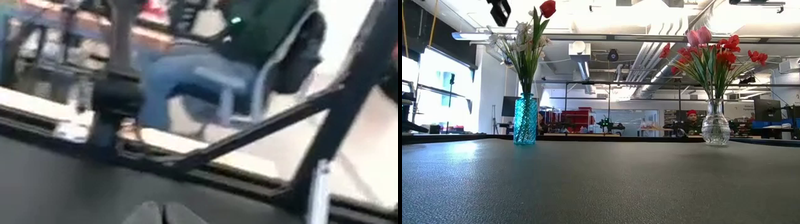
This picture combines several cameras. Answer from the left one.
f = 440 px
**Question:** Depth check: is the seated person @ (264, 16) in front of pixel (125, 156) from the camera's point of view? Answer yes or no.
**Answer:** no

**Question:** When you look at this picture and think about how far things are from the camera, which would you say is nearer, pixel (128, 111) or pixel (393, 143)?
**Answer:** pixel (128, 111)

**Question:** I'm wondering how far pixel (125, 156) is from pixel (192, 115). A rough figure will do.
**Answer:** approx. 5 feet

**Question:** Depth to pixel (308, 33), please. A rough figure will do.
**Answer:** approx. 7 feet

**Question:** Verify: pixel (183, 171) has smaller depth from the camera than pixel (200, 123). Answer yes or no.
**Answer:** yes

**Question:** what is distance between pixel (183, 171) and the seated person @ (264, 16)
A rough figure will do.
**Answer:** approx. 4 feet

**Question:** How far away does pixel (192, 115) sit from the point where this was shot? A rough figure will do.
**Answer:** approx. 7 feet

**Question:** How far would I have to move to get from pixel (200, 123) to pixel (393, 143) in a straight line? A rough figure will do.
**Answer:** approx. 8 feet

